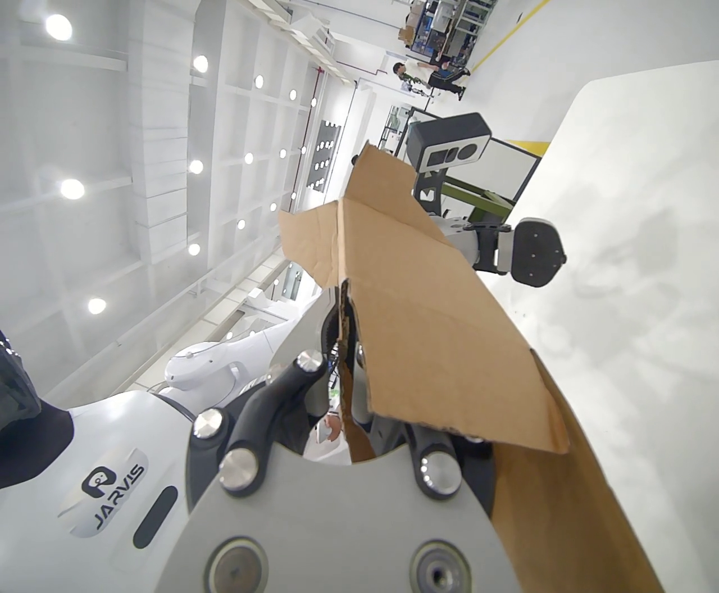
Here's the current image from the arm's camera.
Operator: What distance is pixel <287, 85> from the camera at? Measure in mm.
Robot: Pixel <287, 85> sits about 5354 millimeters away.
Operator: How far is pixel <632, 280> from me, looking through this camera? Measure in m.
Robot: Pixel <632, 280> sits about 0.244 meters away.
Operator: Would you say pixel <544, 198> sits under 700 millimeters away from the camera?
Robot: Yes
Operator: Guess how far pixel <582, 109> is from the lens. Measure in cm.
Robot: I'd estimate 38.7 centimeters.
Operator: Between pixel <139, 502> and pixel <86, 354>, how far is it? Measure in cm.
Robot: The distance is about 494.1 centimeters.
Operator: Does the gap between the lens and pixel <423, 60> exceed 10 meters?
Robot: No
